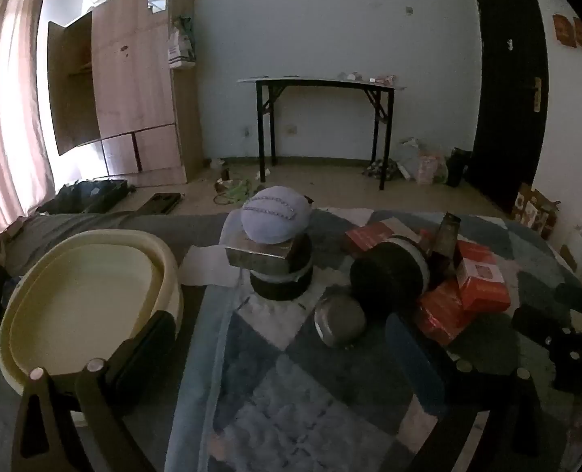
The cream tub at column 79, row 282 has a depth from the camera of 24.8 centimeters.
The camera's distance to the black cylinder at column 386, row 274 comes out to 19.8 centimeters.
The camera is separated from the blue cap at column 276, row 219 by 19.5 centimeters.
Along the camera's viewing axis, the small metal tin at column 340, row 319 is 20.0 centimeters out.
